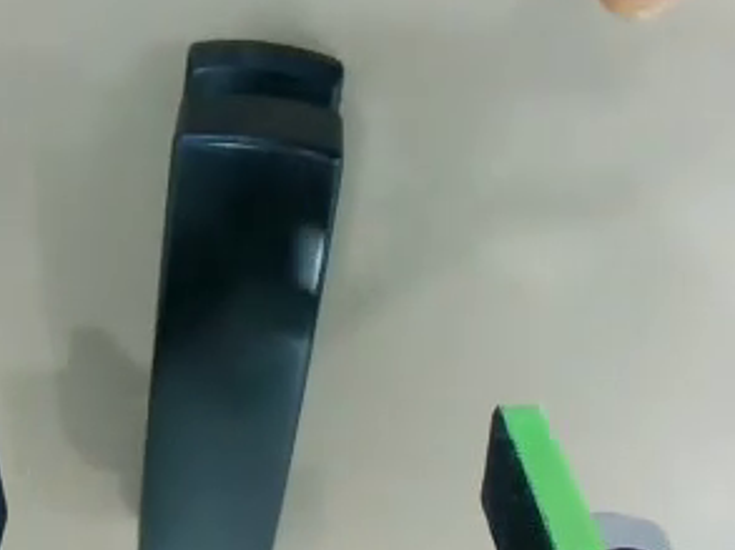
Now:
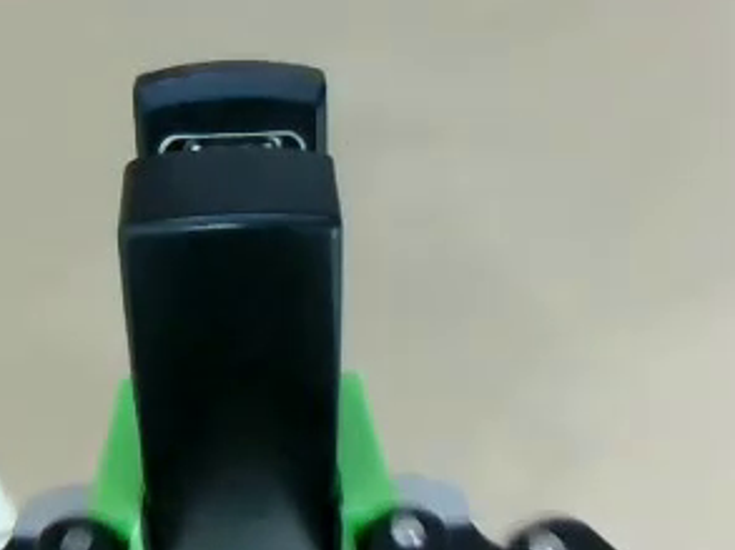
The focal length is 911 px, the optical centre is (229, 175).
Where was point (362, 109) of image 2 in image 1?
hidden
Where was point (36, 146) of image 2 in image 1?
out of view
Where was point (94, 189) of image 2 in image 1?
out of view
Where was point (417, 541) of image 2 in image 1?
on the gripper
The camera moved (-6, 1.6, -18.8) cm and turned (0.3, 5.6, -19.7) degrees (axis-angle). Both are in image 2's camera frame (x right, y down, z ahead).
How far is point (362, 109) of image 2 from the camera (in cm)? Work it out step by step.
Match in image 1: hidden, so can't triangulate
Depth by eye ≈ 38.5 cm
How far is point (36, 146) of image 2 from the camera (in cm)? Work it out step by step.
Match in image 1: out of view, so can't triangulate
Depth by eye ≈ 38.8 cm
